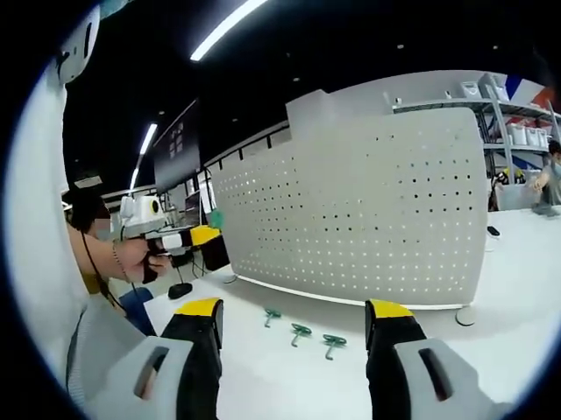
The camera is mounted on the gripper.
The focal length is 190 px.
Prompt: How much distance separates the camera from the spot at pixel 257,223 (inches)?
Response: 19.3 in.

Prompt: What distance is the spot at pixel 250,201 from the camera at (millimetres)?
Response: 489 mm.

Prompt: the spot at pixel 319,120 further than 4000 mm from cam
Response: No.

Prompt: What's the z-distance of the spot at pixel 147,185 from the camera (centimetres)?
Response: 444.7 cm.

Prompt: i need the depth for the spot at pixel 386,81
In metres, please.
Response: 1.960 m.

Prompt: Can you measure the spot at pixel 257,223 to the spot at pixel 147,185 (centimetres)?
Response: 595.6 cm.

